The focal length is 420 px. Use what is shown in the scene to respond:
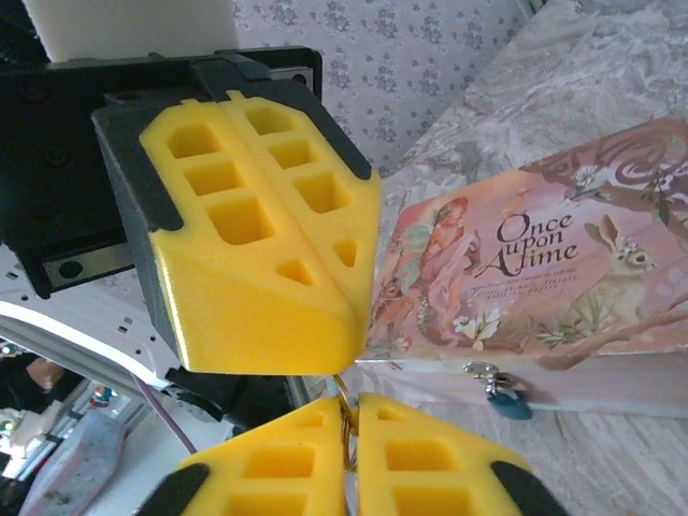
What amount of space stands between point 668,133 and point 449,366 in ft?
0.684

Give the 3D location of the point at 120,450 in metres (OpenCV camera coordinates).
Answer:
(-0.424, 0.364, 0.785)

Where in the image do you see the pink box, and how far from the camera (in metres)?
[516,269], 0.291 metres

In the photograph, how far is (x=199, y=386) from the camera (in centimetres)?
43.6

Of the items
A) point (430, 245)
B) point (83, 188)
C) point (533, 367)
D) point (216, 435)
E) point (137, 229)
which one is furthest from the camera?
point (216, 435)

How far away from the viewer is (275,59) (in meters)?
0.134

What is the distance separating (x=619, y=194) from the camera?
26.8 centimetres

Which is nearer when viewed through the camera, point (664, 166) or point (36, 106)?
point (36, 106)

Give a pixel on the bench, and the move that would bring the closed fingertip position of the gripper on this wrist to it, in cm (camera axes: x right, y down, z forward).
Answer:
(624,462), offset (16.9, 8.9, 16.0)

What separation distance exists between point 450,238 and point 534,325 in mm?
124

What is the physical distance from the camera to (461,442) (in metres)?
0.069

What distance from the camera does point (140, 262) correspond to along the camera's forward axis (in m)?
0.095

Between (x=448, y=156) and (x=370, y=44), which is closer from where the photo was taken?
(x=448, y=156)

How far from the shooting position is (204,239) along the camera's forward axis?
0.074 m

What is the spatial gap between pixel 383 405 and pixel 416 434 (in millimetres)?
13

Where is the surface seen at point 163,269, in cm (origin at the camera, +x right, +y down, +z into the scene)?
(-3.2, 0.2, 7.3)

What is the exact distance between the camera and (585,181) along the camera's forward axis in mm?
294

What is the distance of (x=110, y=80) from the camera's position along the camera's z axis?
0.100 meters

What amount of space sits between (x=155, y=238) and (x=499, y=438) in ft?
1.035

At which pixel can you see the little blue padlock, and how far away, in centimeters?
(505, 400), 28.6 centimeters
